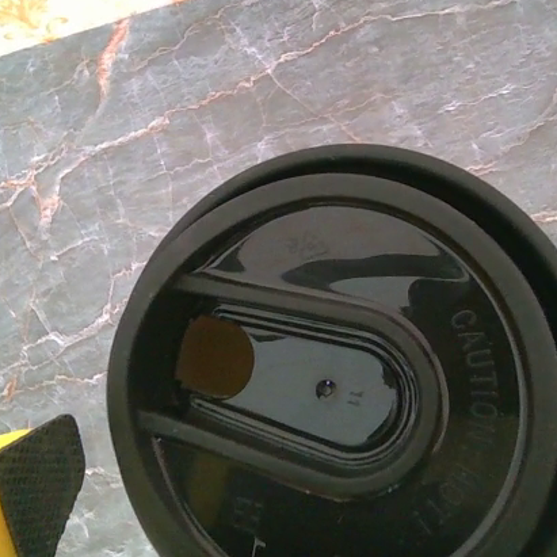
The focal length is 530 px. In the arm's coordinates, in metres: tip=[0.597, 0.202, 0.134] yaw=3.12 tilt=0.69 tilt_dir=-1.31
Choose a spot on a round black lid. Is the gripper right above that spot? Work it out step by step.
Round black lid: pixel (355, 378)
Where the gripper would land: (331, 448)
Gap right in the picture ≈ 0.005 m
Gap up in the picture ≈ 0.012 m
Picture right, in the arm's axes = (cos(yaw), sin(yaw)) = (cos(3.12), sin(3.12)) = (-1.000, 0.022)
Picture up, in the arm's axes = (-sin(yaw), cos(yaw)) = (-0.022, -1.000)
Move = gap right × picture right + gap up × picture up = 0.005 × (-1.000, 0.022) + 0.012 × (-0.022, -1.000) = (-0.005, -0.012) m
New position = tip + move = (0.597, 0.202) + (-0.005, -0.012) = (0.592, 0.190) m
Length of the move = √((-0.005)² + (-0.012)²) = 0.013 m
Lined up (within 0.02 m)? 0.013 < 0.02, so yes
